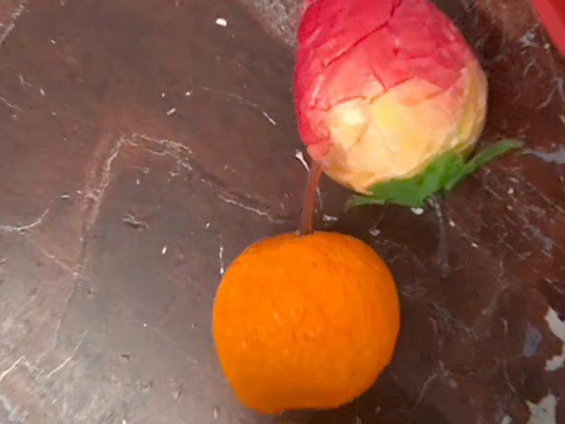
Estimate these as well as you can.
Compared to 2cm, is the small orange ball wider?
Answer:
Yep
